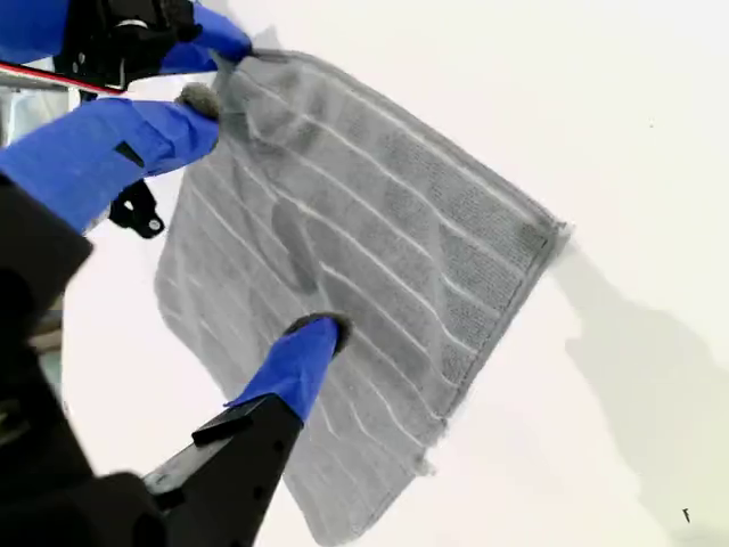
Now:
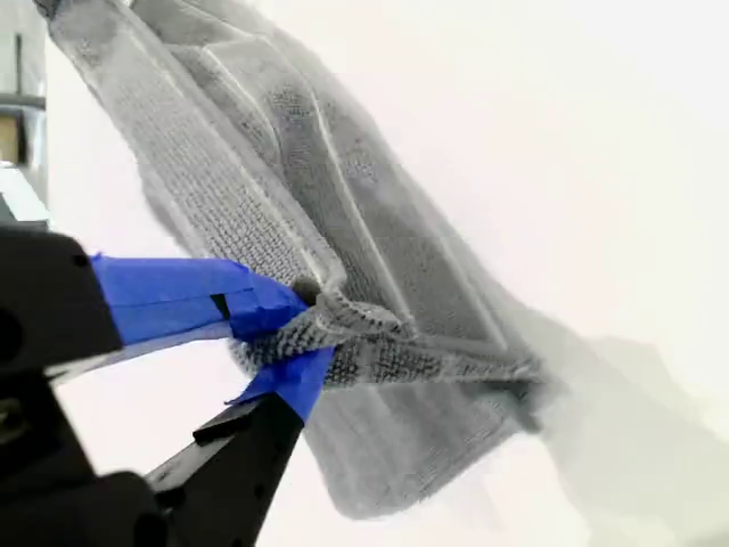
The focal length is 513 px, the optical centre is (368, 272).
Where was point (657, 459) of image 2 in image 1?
[670, 330]
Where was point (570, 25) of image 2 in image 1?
out of view
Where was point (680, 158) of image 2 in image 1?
[693, 87]
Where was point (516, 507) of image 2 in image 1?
[552, 385]
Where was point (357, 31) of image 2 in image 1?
out of view
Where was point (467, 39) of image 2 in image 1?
out of view
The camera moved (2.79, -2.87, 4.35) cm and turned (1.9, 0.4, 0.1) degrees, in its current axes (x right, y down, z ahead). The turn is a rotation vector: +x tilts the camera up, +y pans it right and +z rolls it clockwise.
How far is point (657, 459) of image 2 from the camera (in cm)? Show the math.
Same point in image 1: (670, 330)
Lens distortion: small
With the camera's turn undone = (670, 330) rotated by (-1.9, -0.4, -0.1) degrees = (667, 347)
Disparity in y = 347 - 459 = -112 px
Pixels from centre = 347 - 272 = 75 px
Depth = (focal length * move down - pixels from centre * move ahead) / disparity = (513 * (-2.87) - 75 * 4.35) / (-112) = (-1472.31 - 326.25) / (-112) = -1798.56 / (-112) = 16.1 cm
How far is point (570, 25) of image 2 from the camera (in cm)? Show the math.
Same point in image 1: out of view, so can't triangulate
Depth by eye: about 15.8 cm
